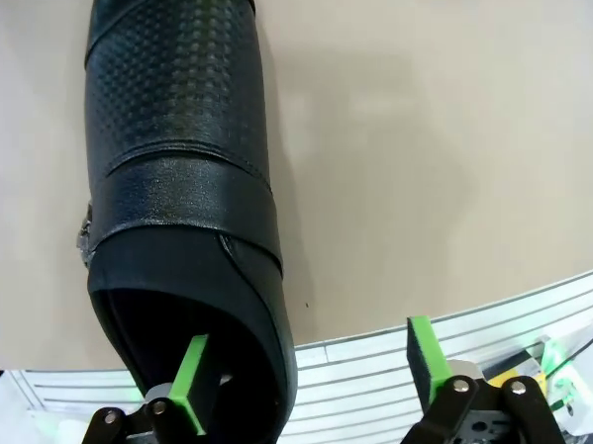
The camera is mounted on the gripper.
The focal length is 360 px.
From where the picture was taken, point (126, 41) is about 4.9 inches away.
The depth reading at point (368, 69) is 6.7 inches.
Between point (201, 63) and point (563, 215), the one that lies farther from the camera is point (563, 215).
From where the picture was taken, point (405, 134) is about 7.1 inches away.
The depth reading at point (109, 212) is 4.3 inches.
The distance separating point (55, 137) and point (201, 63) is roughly 4.7 inches.
